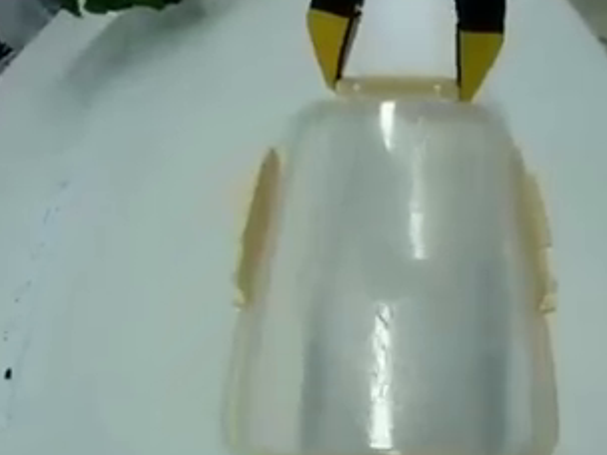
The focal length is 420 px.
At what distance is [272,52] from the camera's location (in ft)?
1.50

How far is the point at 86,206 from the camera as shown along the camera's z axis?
15.31 inches

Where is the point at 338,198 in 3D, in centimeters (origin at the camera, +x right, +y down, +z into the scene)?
(1.8, -1.5, 22.5)

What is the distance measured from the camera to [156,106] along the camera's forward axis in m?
0.45

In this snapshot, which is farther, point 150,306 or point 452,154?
point 150,306

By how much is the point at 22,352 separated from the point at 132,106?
0.30 meters

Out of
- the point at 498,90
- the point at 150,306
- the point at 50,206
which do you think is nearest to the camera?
the point at 150,306

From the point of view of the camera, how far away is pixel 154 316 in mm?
294

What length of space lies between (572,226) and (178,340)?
0.29m

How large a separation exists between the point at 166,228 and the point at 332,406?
0.736 ft

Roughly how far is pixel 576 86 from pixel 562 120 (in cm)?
6.3

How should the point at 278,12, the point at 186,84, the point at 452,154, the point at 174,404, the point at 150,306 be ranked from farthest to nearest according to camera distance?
1. the point at 278,12
2. the point at 186,84
3. the point at 150,306
4. the point at 174,404
5. the point at 452,154

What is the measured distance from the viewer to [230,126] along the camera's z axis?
0.39 m

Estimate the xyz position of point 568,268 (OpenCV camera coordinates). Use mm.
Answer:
(172, 23, 238)

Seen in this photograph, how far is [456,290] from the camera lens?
0.611 ft

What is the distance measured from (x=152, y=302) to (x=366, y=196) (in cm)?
18.1

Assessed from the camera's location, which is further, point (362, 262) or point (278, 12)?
point (278, 12)

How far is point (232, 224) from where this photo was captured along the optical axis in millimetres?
322

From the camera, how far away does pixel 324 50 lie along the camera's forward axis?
203 mm

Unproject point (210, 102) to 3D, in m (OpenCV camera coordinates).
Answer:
(-0.100, -0.132, 0.427)

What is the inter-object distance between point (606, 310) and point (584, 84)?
0.25 metres

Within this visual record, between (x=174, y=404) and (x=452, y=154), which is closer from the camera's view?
(x=452, y=154)

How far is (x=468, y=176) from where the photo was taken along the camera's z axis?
21.7 cm
